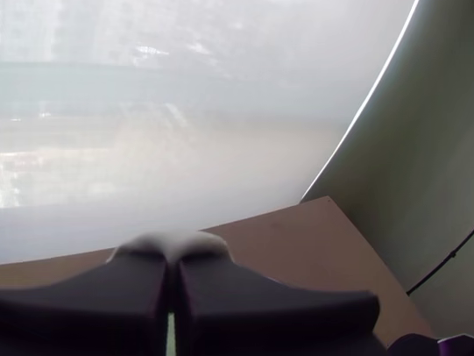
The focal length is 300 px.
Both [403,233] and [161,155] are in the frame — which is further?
[403,233]

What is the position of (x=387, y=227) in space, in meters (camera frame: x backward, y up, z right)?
(-1.957, -0.349, 1.095)

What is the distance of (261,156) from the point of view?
96.5 cm

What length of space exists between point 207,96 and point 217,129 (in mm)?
113

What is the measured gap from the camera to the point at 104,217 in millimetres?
762

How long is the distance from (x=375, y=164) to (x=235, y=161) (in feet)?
3.57

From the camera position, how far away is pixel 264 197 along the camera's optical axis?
1.17 metres

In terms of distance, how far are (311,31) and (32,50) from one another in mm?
646

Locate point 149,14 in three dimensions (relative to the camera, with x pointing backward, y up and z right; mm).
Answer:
(-459, 289, -142)

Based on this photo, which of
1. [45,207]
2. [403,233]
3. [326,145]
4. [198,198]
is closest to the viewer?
[45,207]

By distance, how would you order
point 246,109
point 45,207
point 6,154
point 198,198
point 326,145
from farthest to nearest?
point 326,145 > point 198,198 > point 246,109 > point 45,207 > point 6,154

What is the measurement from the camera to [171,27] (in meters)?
0.50

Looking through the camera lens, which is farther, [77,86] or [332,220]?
[332,220]

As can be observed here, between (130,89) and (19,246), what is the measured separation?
53.2 centimetres

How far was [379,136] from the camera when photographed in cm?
137.4

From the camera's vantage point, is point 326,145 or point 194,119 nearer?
point 194,119

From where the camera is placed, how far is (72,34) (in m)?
0.40

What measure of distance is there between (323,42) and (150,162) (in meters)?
0.57

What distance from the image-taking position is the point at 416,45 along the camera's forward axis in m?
1.04

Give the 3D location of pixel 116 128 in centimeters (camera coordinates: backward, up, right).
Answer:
(-59.4, 10.5, -25.2)

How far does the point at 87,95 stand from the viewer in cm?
50.1

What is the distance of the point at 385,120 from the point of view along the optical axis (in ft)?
4.25

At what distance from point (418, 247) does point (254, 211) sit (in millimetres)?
1385
